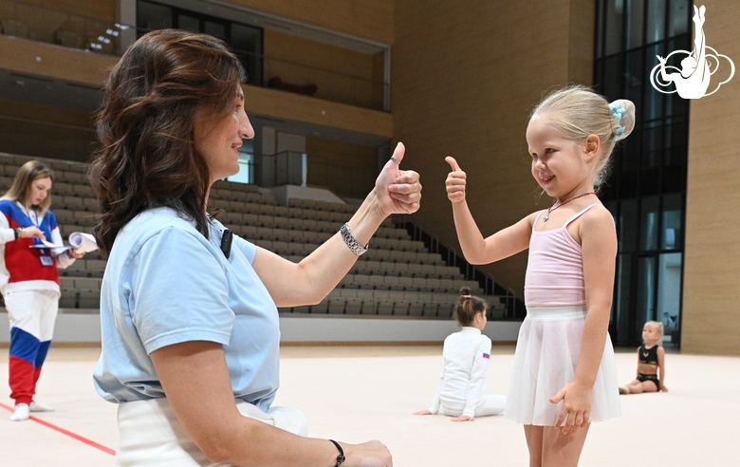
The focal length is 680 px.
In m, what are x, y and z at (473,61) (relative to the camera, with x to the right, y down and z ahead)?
(2.58, -4.28, 16.97)

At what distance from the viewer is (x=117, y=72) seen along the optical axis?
46.7 inches

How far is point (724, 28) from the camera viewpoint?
12.1 m

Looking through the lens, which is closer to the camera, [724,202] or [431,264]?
[724,202]

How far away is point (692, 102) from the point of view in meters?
12.7

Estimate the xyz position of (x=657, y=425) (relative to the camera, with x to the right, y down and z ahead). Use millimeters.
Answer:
(1773, 1183, 4203)

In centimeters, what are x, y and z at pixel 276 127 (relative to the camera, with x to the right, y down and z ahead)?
(-245, -278, 1791)

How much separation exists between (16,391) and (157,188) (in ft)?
11.7

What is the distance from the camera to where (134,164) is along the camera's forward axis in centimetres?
112

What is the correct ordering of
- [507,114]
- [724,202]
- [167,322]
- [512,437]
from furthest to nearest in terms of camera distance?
[507,114]
[724,202]
[512,437]
[167,322]

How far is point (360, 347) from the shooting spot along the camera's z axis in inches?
460

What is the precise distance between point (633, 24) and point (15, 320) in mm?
14130

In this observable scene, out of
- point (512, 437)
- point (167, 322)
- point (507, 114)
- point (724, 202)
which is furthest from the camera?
point (507, 114)

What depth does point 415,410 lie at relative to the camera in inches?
184

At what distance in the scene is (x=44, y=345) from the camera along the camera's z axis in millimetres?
4270

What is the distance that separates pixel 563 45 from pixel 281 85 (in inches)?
276

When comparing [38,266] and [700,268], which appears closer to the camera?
[38,266]

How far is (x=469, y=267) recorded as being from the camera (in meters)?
16.6

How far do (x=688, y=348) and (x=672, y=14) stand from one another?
672cm

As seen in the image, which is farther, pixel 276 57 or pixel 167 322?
pixel 276 57

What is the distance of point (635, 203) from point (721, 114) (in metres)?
2.82

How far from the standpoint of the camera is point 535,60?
1549cm

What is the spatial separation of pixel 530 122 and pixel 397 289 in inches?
515
